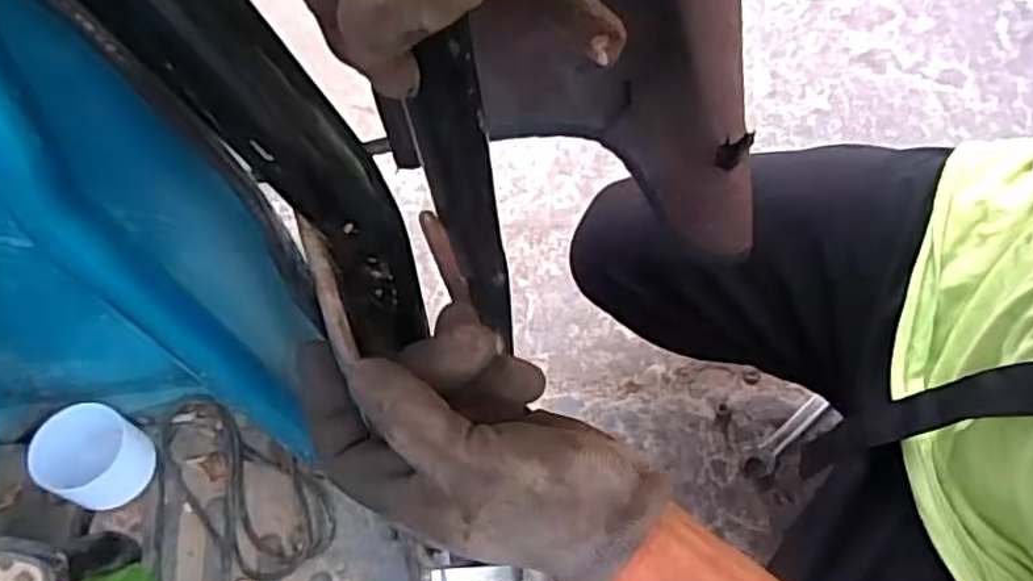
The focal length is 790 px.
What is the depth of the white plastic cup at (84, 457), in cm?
50.0
